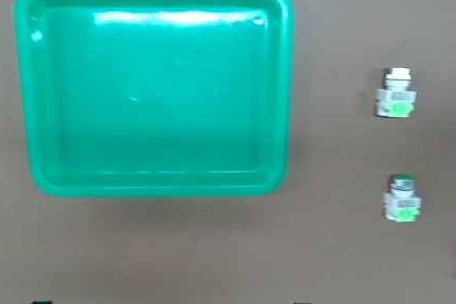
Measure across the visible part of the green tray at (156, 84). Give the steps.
Actual size ≈ 33.1 cm
Edges: (21, 89), (288, 89)
Size in pixels = 288 − 21 = 267 px
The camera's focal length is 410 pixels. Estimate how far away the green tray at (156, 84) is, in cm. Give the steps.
Distance = focal length × actual size ÷ size in pixels = 410 × 33.1 ÷ 267 = 50.8 cm
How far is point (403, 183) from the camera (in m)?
0.557
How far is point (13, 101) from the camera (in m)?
0.530
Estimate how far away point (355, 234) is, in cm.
59.4
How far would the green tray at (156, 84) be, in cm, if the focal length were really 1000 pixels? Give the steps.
Distance = focal length × actual size ÷ size in pixels = 1000 × 33.1 ÷ 267 = 124.0 cm
